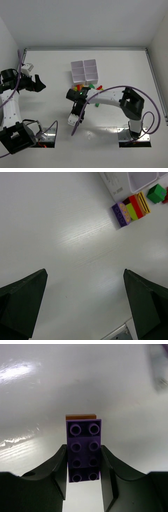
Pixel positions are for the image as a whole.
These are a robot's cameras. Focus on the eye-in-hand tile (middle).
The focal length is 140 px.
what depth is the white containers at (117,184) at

32.5 centimetres.

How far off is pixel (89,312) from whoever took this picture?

34.4 centimetres.

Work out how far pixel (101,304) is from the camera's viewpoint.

35.3 centimetres.

